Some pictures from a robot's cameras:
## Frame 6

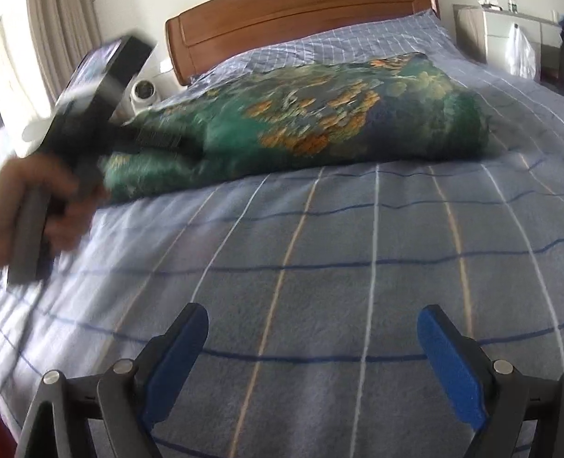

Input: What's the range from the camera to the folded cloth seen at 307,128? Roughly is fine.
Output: 255 mm
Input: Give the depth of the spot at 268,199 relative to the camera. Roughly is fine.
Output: 245 mm
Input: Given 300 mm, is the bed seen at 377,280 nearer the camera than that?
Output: Yes
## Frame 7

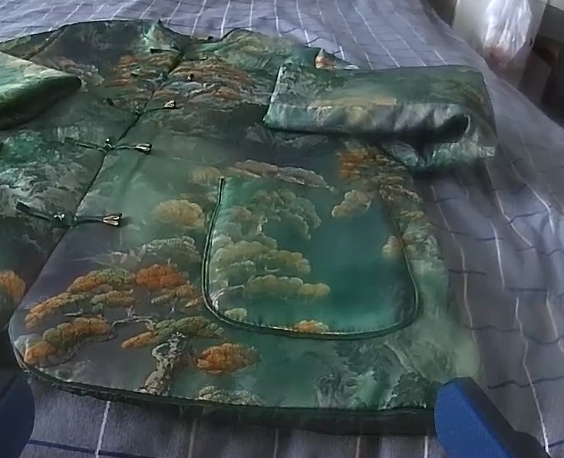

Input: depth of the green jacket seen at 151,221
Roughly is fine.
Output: 336 mm
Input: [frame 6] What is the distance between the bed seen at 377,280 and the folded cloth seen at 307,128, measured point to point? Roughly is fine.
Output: 164 mm
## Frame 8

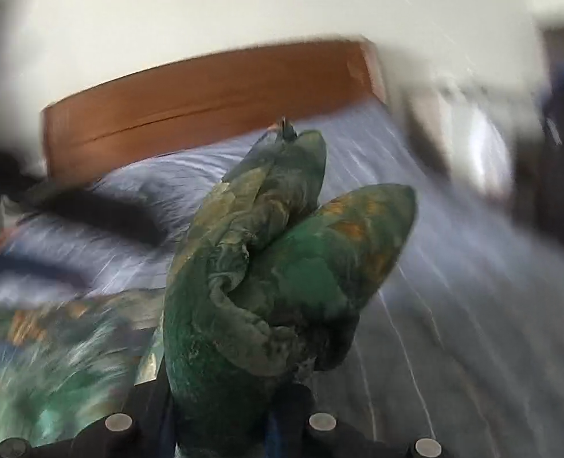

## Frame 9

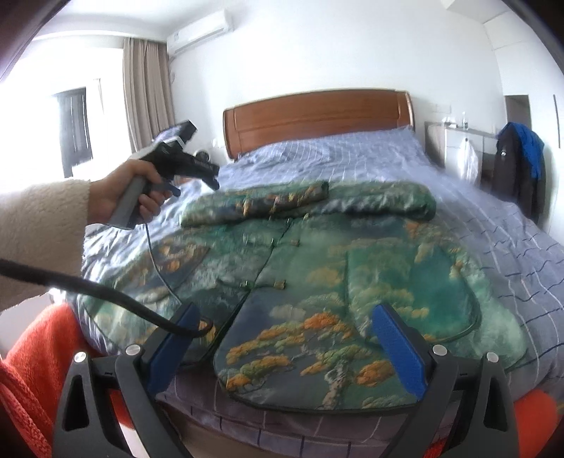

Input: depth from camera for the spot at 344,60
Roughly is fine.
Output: 1467 mm
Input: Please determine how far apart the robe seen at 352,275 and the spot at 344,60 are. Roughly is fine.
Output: 2199 mm
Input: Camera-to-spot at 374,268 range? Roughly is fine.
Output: 227 mm
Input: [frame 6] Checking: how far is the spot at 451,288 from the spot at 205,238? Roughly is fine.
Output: 179 mm
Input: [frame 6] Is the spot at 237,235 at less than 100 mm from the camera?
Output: No
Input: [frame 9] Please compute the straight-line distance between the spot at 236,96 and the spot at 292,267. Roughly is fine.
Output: 2323 mm
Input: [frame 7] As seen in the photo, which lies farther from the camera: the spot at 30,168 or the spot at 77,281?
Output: The spot at 30,168
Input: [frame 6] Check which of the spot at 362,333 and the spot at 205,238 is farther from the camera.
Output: The spot at 205,238
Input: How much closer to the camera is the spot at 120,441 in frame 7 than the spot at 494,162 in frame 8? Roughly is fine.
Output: 1168 mm
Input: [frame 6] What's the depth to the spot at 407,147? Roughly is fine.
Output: 236 mm
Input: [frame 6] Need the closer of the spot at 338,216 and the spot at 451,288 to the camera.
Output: The spot at 451,288
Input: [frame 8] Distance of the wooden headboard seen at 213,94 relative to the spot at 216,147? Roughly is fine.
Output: 307 mm
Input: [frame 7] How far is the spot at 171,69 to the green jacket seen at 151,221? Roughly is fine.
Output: 328 mm
